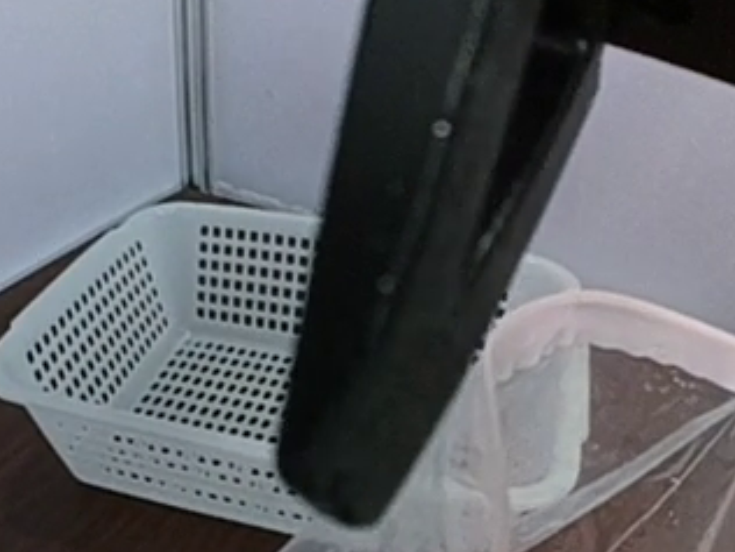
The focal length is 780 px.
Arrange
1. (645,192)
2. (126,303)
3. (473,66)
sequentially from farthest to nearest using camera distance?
(645,192)
(126,303)
(473,66)

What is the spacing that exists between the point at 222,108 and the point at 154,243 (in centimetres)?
36.1

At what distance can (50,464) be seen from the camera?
500 millimetres

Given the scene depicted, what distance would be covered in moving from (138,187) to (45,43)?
0.227 m

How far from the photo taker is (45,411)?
40.0cm

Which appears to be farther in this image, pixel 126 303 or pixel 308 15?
pixel 308 15

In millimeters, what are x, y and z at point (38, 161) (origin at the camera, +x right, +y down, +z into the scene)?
(-327, -121, 735)

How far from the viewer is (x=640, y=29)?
96mm

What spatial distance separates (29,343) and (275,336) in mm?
218

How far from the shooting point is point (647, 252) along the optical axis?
747 mm

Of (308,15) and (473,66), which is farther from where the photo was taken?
(308,15)

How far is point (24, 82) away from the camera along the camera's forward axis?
69.5 centimetres

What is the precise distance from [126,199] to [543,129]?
2.789 ft

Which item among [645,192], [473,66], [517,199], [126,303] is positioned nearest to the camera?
[473,66]

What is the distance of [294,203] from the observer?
926 millimetres

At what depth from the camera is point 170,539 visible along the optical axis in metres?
0.453

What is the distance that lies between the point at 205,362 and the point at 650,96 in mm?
465

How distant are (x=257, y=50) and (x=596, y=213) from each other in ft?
1.362

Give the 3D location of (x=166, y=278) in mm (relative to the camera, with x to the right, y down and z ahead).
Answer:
(-162, 0, 618)

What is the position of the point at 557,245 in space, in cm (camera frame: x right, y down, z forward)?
(19.4, -3.3, 79.0)

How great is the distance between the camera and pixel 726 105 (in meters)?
0.657

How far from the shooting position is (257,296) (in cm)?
62.6
